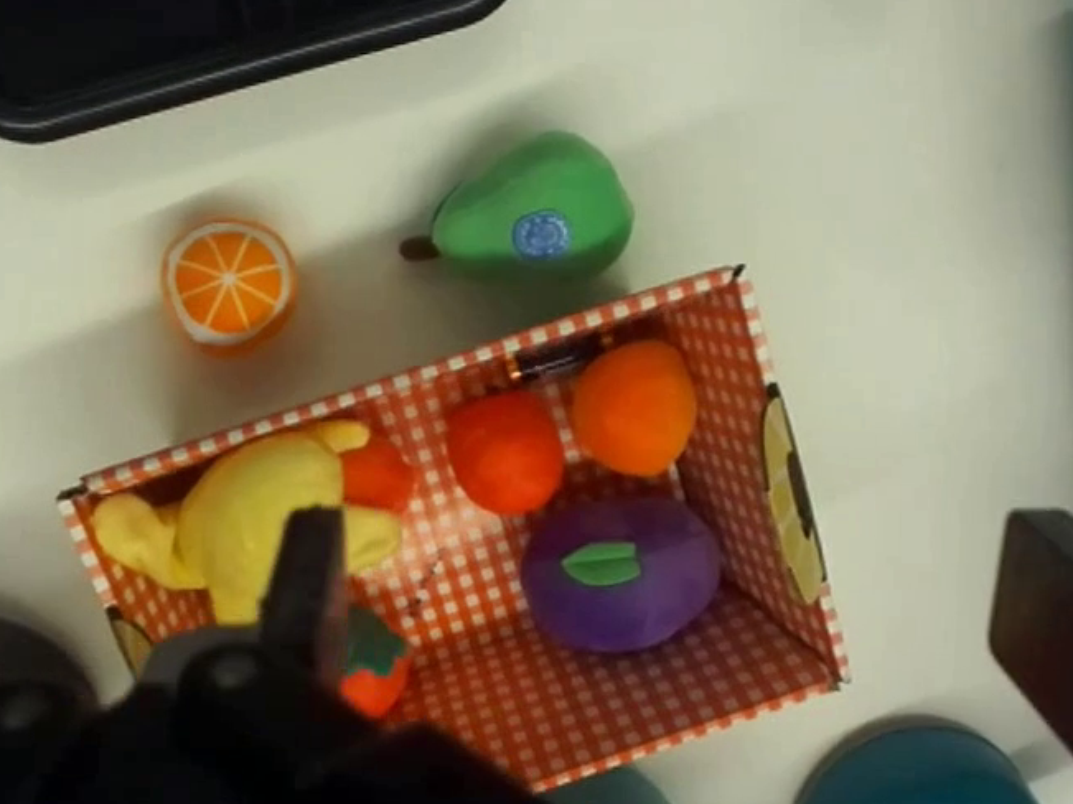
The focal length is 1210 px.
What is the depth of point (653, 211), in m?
0.54
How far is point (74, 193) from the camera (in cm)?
51.0
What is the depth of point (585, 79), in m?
0.52
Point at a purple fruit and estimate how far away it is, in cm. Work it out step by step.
Pixel: (622, 574)
Opposite edges: (522, 581), (718, 569)
Size in the image = √((718 − 522)² + (581 − 569)²) = 196 px
Actual size ≈ 8.3 cm
Distance from the camera = focal length × actual size / size in the image = 1210 × 8.3 / 196 = 51.2 cm
